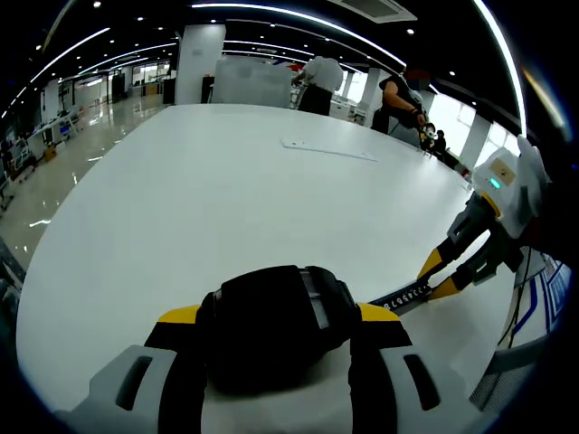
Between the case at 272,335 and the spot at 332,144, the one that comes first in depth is the case at 272,335.
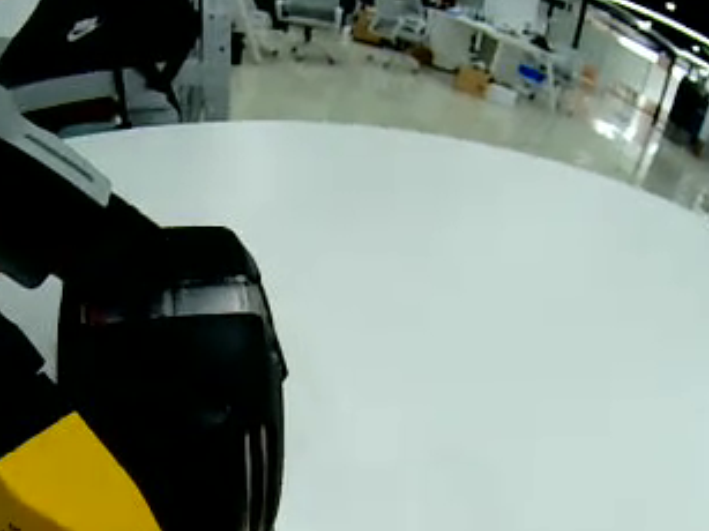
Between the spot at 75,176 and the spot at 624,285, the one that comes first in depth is the spot at 75,176.
